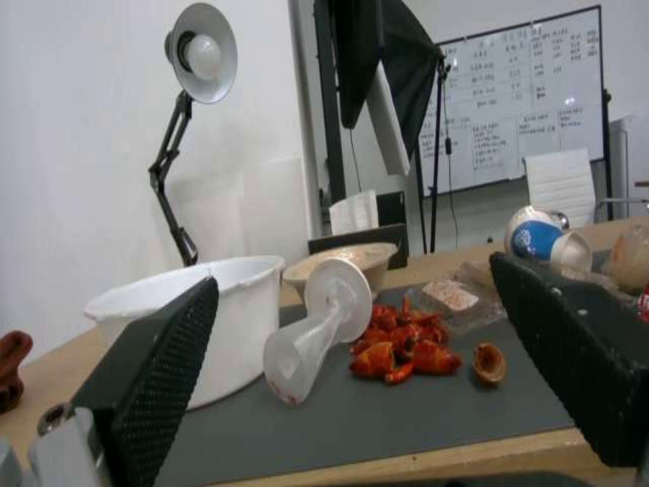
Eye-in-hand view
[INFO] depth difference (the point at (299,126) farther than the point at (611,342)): 2.5 feet.
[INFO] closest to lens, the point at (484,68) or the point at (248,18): The point at (248,18).
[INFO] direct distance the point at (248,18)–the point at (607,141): 10.3 feet.
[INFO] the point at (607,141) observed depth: 8.8 feet.
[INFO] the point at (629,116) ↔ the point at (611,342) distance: 12.0 feet.
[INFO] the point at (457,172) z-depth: 8.7 feet.
